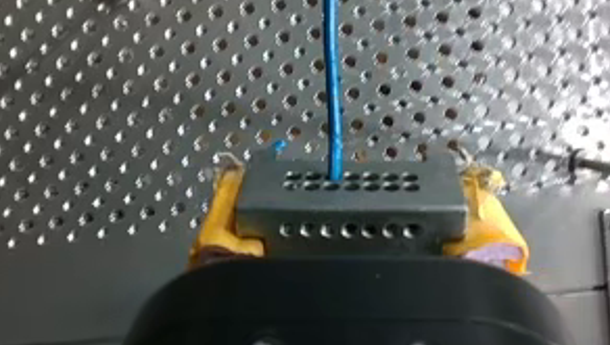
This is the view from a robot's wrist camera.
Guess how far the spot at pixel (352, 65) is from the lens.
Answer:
16.3 in
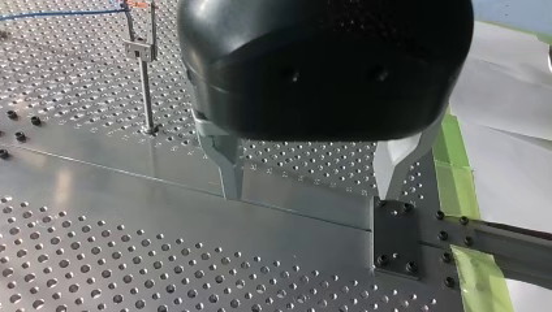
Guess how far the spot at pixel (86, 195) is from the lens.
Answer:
16.5 in
